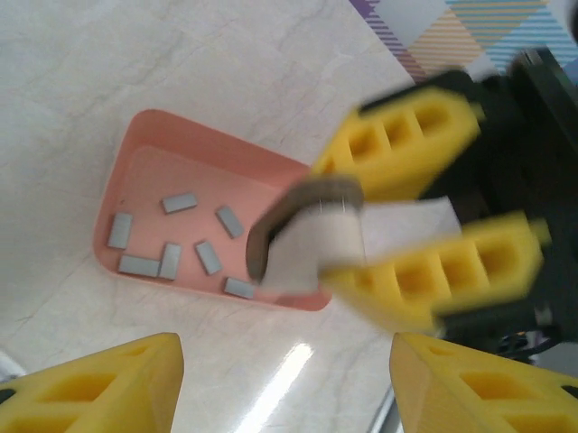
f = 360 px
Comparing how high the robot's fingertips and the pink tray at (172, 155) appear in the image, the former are lower.
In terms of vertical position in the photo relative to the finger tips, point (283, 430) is further down.
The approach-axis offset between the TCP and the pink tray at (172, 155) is 23 centimeters.
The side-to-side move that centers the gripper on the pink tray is 10 centimeters left.
